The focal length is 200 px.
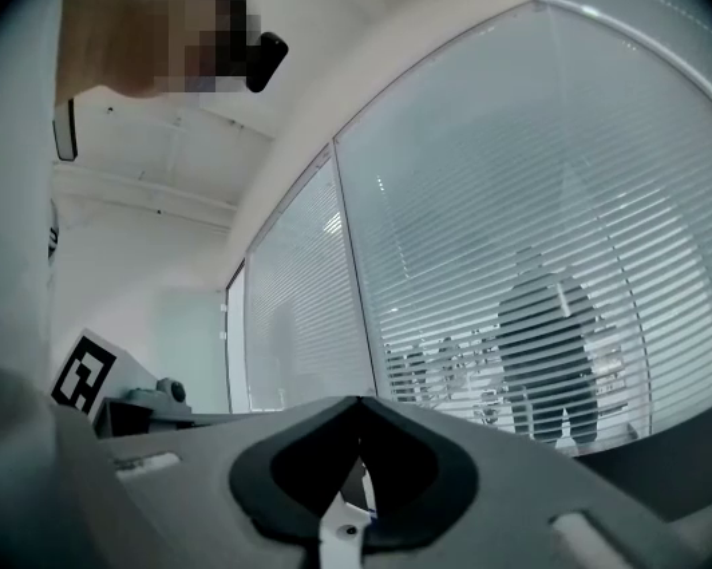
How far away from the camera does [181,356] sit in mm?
1639

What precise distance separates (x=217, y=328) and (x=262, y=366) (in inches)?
51.90

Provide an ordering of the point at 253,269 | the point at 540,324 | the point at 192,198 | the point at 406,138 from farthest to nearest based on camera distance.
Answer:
the point at 192,198 → the point at 253,269 → the point at 406,138 → the point at 540,324

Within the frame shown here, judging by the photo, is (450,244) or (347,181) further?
(347,181)

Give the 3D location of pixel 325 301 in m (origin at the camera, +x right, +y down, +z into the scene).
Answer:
(-0.109, 0.063, 0.726)

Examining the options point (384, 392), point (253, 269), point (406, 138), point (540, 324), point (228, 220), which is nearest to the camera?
point (540, 324)

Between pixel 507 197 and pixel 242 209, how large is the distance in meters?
2.315

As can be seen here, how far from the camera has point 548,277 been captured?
28.0cm

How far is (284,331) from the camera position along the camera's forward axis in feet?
3.015

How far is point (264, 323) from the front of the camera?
3.639 feet

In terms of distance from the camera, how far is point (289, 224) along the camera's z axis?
1.063 meters

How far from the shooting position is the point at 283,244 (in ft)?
3.535

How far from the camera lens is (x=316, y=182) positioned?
93.5 centimetres

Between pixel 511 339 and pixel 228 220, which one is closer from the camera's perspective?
pixel 511 339

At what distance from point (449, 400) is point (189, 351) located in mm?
2385

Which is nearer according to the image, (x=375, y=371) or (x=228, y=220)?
(x=375, y=371)

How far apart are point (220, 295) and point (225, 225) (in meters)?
0.949

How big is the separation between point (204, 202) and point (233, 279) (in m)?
1.155

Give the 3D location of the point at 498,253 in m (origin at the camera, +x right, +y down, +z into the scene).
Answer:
(0.284, -0.065, 0.353)

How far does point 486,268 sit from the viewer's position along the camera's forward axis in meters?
0.368

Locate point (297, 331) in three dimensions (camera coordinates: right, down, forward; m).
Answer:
(-0.250, 0.199, 0.835)

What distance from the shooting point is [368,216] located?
0.634 m

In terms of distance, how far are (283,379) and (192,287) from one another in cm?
190.2
